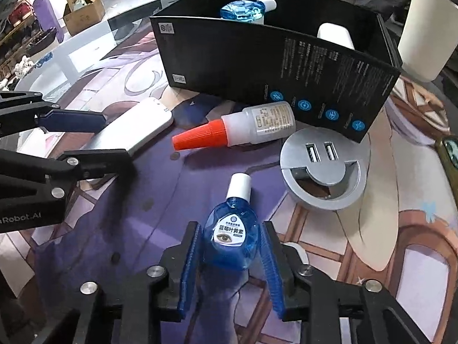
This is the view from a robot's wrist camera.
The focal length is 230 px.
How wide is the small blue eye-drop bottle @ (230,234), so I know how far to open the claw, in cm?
2.7 cm
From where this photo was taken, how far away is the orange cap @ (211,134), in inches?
5.7 in
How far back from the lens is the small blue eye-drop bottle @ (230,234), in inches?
4.4 in
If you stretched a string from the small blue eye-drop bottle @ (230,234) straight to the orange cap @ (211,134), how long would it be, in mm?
66 mm
